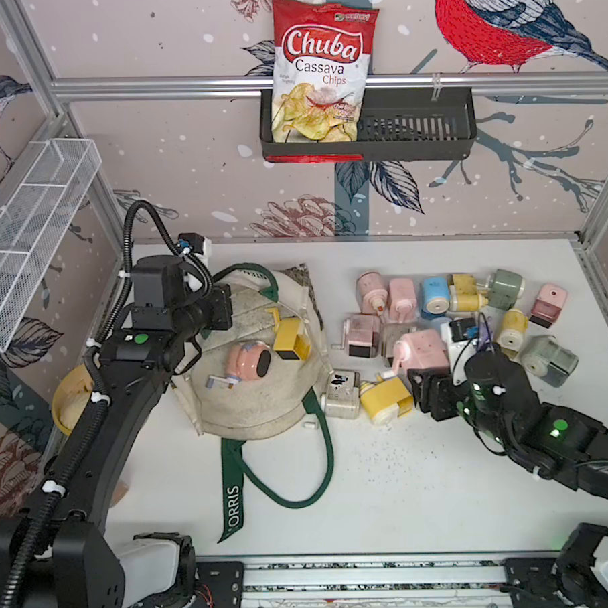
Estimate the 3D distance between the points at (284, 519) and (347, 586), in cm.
14.0
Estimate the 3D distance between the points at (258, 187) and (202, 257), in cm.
47.9
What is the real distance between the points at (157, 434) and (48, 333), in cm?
30.8
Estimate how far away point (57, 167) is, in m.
0.94
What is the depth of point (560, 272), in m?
1.18
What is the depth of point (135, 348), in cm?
56.5
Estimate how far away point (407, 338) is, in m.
0.79
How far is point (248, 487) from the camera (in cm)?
84.3
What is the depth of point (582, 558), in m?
0.64
